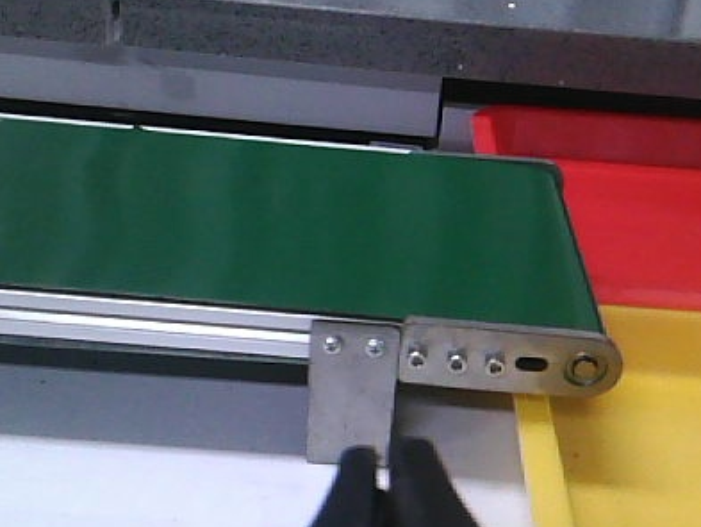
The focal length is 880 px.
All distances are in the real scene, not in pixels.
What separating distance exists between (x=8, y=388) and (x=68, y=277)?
0.273ft

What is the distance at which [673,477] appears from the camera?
34.9cm

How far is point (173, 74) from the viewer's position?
0.624 meters

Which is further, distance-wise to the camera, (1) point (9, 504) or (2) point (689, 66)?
(2) point (689, 66)

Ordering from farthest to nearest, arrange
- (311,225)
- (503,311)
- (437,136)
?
(437,136)
(311,225)
(503,311)

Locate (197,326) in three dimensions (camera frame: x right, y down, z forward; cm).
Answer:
(-5.6, 2.3, 32.5)

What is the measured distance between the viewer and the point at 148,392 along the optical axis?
0.387 meters

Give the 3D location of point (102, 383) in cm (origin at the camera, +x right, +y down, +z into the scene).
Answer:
(-10.9, 5.2, 39.0)

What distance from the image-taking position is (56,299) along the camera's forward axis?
1.061 ft

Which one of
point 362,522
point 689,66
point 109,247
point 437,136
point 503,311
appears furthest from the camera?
point 437,136

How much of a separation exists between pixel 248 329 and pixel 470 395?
0.114 metres

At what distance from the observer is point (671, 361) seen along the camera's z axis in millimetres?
408

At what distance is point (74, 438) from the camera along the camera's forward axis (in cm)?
35.9

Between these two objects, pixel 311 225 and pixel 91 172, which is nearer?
pixel 311 225

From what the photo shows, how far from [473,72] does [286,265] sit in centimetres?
29.3

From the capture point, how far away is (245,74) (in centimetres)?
62.0

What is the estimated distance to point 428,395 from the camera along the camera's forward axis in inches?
15.28

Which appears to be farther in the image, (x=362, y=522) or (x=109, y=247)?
(x=109, y=247)

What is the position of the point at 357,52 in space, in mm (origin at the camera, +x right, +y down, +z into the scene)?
(5, -141, 590)

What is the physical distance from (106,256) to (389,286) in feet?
0.364

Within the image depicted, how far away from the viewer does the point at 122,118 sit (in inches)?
25.40

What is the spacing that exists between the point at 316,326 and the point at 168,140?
169mm

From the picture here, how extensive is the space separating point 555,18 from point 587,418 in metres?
0.316
